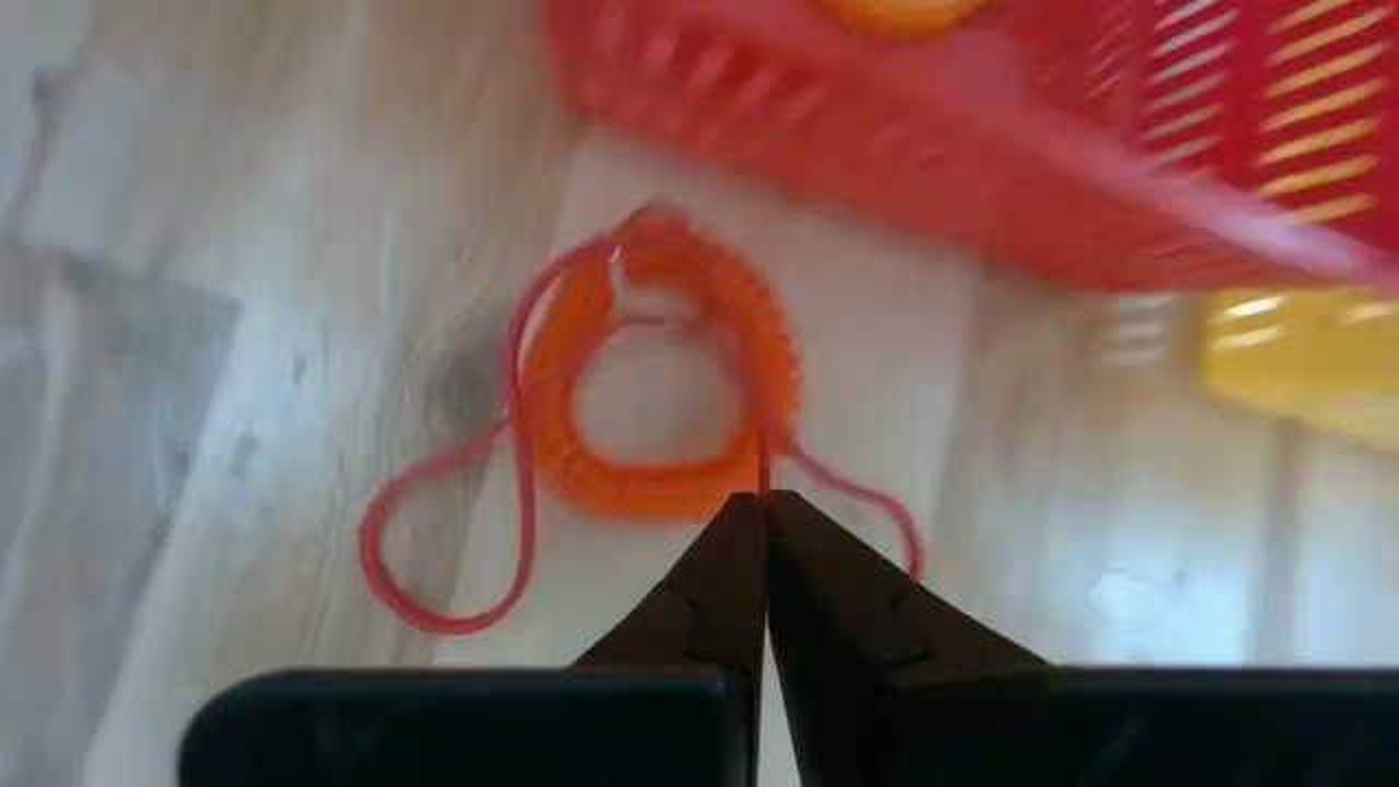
For a 0.026 m opening, is the orange coil at <663, 259> narrow enough?
A: Yes B: No
B: No
What distance separates the orange coil at <663, 259> from the yellow tray at <1299, 342>?
A: 0.22 m B: 0.13 m
B: 0.13 m
